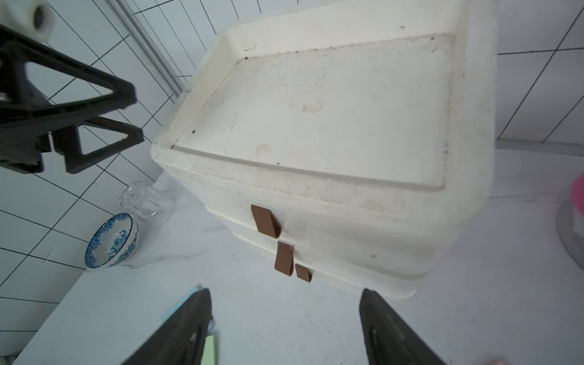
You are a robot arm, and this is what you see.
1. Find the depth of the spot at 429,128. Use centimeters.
~14.1 centimeters.
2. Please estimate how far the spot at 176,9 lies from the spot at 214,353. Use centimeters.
~64.6 centimeters.
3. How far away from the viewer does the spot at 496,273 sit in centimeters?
~28.3 centimeters.
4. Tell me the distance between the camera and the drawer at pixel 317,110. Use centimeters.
~18.3 centimeters.
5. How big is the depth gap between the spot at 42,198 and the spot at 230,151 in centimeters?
~26.0 centimeters.
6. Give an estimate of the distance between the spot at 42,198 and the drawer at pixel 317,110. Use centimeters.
~64.4 centimeters.
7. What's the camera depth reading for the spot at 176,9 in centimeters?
~46.4 centimeters.
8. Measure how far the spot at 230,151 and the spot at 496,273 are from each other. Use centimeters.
~36.7 centimeters.
